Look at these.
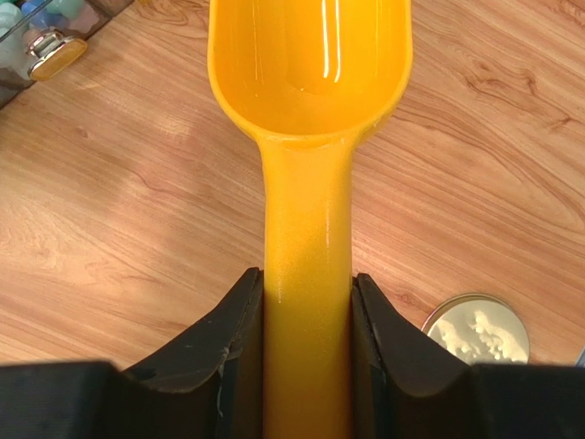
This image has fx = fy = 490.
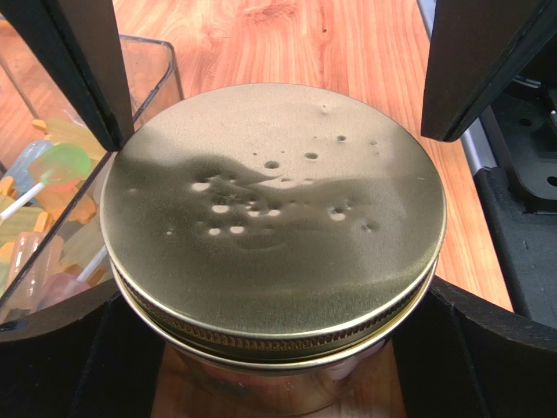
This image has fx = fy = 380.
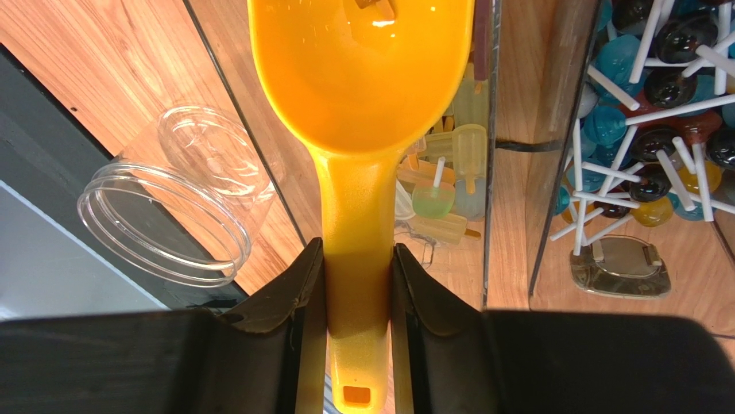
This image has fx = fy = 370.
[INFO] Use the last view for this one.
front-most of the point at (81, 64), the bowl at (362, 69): the bowl at (362, 69)
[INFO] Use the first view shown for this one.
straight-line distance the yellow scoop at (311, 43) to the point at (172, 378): 0.108 m
